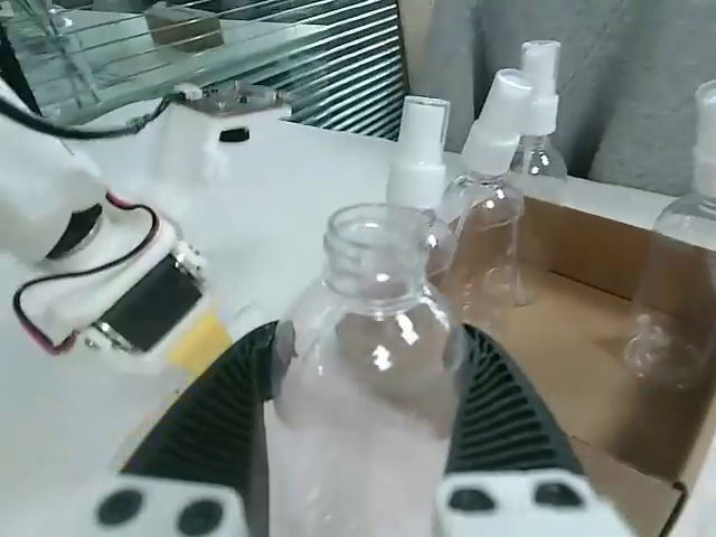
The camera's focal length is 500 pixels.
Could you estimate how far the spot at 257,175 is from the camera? The camera is 53.3 centimetres from the spot at 257,175.
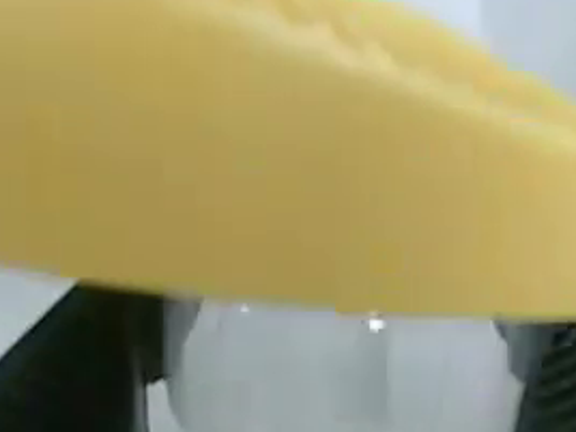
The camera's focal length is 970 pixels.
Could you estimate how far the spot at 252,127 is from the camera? The camera is 7.3 centimetres from the spot at 252,127.
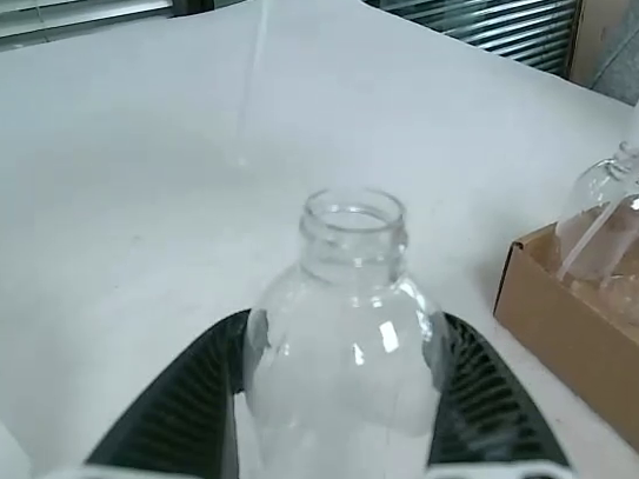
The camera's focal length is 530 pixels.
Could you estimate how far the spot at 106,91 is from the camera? The camera is 49.2 centimetres from the spot at 106,91.
